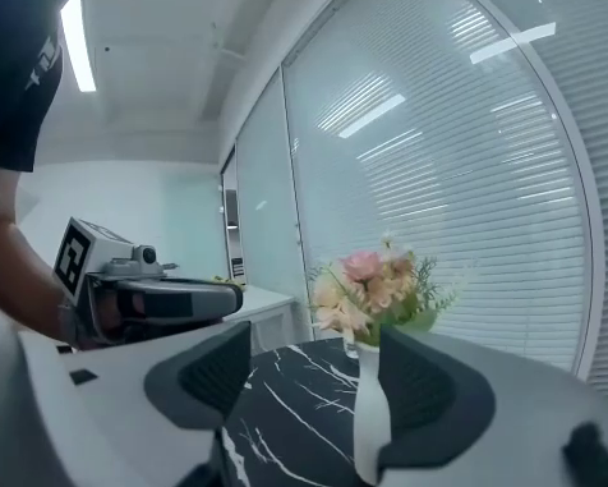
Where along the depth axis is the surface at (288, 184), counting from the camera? It's roughly 44.0 in from the lens.
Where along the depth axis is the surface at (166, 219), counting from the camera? It's roughly 90.7 in from the lens.
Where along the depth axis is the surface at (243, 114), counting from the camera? It's roughly 65.7 in from the lens.
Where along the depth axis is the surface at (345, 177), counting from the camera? It's roughly 30.7 in from the lens.
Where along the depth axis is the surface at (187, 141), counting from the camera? It's roughly 96.6 in from the lens.
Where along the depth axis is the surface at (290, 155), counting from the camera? It's roughly 42.1 in from the lens.
